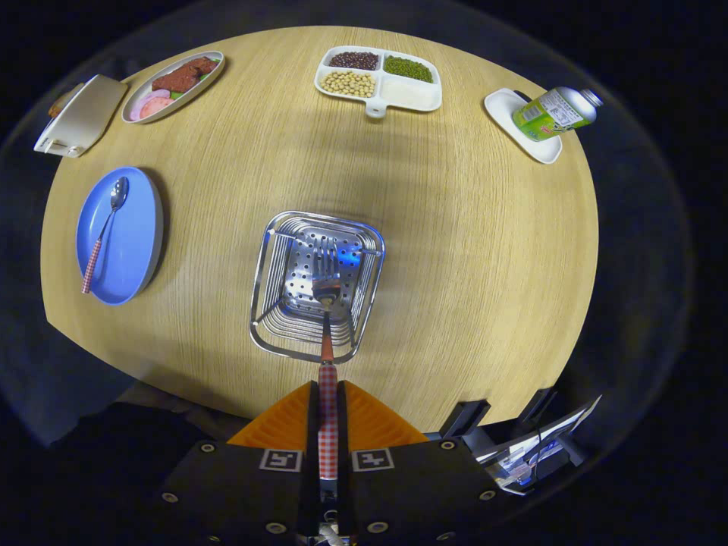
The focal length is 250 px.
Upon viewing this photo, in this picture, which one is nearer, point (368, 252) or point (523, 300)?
point (368, 252)

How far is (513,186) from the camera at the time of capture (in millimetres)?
246

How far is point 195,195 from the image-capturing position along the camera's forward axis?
22.3 cm

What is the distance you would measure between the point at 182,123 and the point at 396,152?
11.31 inches

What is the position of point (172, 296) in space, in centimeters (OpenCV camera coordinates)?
(-23.1, 3.0, 23.5)

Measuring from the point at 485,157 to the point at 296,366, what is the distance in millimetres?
357

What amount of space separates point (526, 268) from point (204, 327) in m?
0.399

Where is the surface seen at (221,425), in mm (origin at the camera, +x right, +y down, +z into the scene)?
(-196, 255, 249)

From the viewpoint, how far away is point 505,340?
0.271 metres

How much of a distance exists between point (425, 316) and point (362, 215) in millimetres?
136

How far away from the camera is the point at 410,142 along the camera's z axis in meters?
0.233

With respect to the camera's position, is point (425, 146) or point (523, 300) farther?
point (523, 300)

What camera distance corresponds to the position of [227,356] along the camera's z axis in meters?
0.251

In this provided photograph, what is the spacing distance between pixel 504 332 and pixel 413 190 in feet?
0.724

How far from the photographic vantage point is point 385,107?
0.215m

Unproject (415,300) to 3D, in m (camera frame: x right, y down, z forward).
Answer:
(0.054, 0.032, 0.254)

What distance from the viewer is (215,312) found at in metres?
0.242

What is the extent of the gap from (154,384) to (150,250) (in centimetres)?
27.1

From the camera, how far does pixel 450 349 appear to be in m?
0.265

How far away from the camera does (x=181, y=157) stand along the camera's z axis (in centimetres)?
21.4
